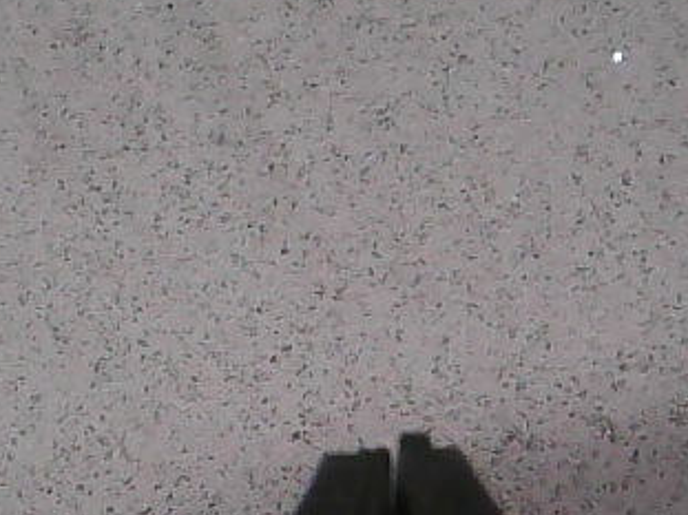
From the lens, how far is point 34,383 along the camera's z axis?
379 millimetres

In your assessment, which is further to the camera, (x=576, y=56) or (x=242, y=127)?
(x=242, y=127)

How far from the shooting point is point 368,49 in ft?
1.309

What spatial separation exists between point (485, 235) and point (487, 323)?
0.031m

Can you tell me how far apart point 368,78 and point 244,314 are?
0.098m

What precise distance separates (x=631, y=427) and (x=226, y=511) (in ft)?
0.418

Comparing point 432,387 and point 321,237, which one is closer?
point 432,387

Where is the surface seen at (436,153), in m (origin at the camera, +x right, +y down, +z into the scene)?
(0.032, -0.036, 0.373)

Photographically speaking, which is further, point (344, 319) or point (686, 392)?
point (344, 319)

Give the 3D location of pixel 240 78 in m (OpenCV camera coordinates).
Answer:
(-0.039, -0.067, 0.409)

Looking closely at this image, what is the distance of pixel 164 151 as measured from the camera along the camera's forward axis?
405 mm

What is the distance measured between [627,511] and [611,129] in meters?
0.126

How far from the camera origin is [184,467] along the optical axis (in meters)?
0.351

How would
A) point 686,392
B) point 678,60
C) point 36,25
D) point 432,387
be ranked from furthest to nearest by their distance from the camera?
point 36,25
point 678,60
point 432,387
point 686,392

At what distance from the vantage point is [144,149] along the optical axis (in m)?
0.408

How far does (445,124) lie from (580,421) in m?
0.116

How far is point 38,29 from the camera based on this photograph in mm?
447

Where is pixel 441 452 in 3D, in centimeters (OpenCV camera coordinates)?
(1.1, 2.1, 11.6)

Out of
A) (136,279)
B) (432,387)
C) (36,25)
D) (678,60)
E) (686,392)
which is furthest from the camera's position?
(36,25)

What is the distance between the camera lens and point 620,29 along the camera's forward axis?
37.2 cm

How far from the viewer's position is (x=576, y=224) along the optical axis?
0.348 meters

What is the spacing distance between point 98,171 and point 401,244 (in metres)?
0.123

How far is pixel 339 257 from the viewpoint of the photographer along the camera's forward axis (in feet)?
1.203
